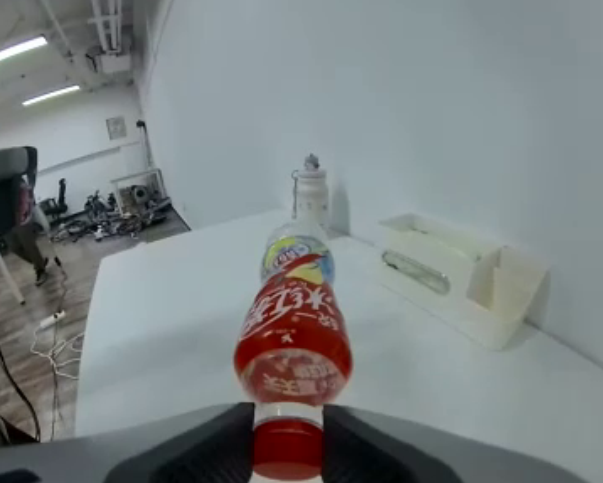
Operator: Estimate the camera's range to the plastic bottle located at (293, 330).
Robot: 0.106 meters
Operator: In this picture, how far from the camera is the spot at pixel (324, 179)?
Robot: 0.610 meters
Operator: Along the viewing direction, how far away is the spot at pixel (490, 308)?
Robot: 0.297 meters
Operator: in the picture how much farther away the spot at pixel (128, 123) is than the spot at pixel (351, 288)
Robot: 4.537 meters
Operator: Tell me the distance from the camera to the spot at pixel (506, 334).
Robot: 0.271 meters
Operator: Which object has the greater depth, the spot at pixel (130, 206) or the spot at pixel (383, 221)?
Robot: the spot at pixel (130, 206)
